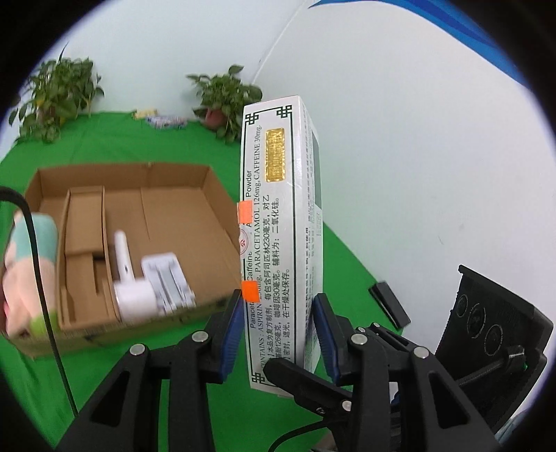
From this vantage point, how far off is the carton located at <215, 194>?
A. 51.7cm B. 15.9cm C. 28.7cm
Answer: A
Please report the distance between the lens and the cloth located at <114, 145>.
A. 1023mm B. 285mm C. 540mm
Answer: C
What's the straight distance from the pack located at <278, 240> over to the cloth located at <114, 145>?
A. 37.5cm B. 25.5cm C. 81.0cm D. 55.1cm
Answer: C
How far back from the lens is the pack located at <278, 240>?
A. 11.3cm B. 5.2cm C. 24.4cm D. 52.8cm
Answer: A
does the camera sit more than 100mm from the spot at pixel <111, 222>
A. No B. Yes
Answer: B
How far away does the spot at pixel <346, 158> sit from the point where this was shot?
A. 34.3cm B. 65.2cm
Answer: B
